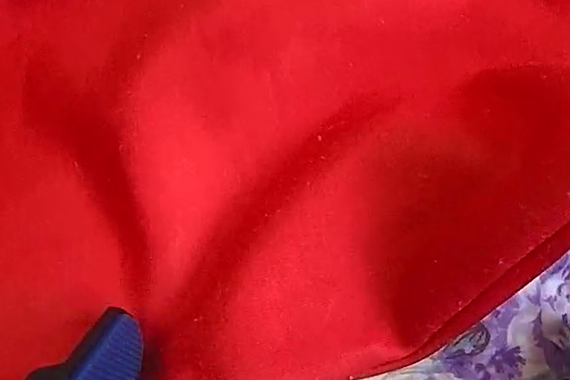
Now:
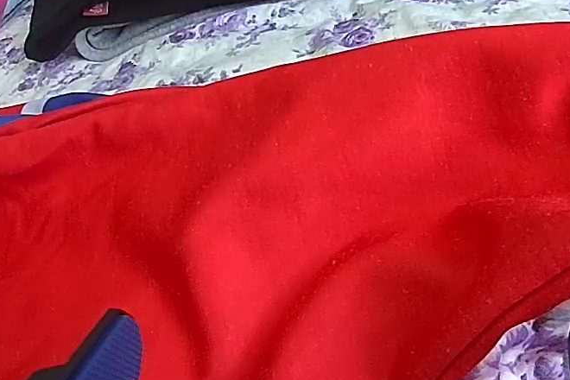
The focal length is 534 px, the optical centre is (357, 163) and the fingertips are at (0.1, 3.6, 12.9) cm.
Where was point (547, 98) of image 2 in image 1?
out of view
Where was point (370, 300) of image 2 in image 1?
[370, 192]
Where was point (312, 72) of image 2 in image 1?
out of view
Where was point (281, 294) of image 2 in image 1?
[249, 181]
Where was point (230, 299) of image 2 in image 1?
[178, 186]
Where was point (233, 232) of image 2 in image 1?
[183, 95]
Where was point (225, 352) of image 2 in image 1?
[172, 263]
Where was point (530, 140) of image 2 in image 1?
out of view
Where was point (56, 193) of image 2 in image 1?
out of view
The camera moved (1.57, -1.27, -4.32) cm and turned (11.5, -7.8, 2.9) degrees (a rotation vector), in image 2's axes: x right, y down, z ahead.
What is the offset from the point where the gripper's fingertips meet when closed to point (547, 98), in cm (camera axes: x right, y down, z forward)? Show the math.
Same point in image 1: out of view, so can't triangulate
Depth ≈ 16.4 cm
Right of the camera ≈ 6.1 cm
Down from the camera ≈ -2.1 cm
From the fingertips = (right, down, depth) - fingertips = (6.1, -2.1, 16.4) - (0.1, 3.6, 12.9) = (6.0, -5.7, 3.5) cm
Between the fingers? no
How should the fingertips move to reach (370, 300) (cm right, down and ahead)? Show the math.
Same point in image 1: (370, 192)
Lens distortion: small
With the camera's turn undone = (370, 192) rotated by (-11.5, 7.8, -2.9) degrees = (450, 301)
Disparity in x = 450 - 370 = 80 px
Pixels from centre = 450 - 357 = 93 px
Depth = (focal length * move right - pixels from centre * move ahead) / disparity = (534 * 1.57 - 93 * (-4.32)) / 80 = (838.38 - (-401.76)) / 80 = 1240.14 / 80 = 15.5 cm
Right of the camera = (x - centre x) * depth / focal length = (370 - 357) * 15.5 / 534 = 0.4 cm
Down from the camera = (y - centre y) * depth / focal length = (300 - 163) * 15.5 / 534 = 4.0 cm
From the fingertips = (right, down, depth) - fingertips = (0.4, 4.0, 15.5) - (0.1, 3.6, 12.9) = (0.3, 0.4, 2.6) cm
Between the fingers? no
